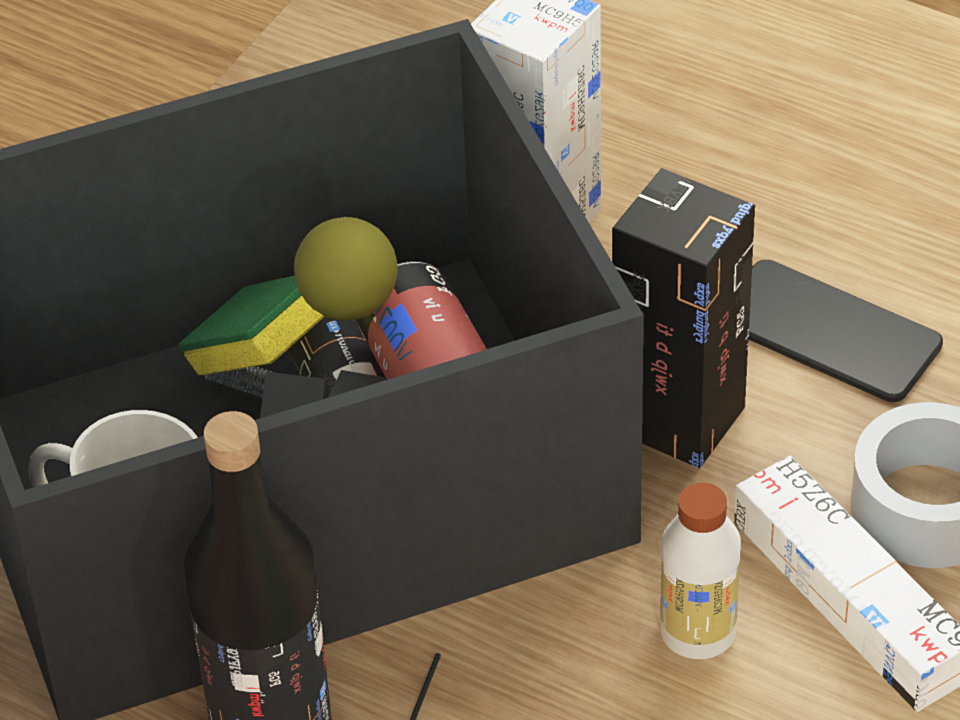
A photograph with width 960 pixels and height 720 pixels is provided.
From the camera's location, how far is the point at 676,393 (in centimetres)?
200.7

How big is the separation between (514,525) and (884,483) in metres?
0.25

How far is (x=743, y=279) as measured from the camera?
1.98m

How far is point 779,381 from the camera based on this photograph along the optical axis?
2.10 meters

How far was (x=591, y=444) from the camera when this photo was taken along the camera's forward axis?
1915 mm

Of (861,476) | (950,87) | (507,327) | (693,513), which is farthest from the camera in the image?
(950,87)

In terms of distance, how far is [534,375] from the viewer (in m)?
1.85

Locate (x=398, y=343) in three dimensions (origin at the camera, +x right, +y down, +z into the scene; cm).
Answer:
(-5.2, -1.1, 193.5)

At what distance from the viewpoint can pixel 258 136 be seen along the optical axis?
79.81 inches

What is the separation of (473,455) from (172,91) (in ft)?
5.72

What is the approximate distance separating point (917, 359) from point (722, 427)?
0.502ft

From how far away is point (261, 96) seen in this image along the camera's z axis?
2.00m

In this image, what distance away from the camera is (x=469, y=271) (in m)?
2.18

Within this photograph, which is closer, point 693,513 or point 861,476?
point 693,513

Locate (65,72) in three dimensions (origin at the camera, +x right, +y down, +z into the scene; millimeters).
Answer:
(-491, -341, 3573)

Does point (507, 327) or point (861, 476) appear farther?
point (507, 327)

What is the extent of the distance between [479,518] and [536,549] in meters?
0.06
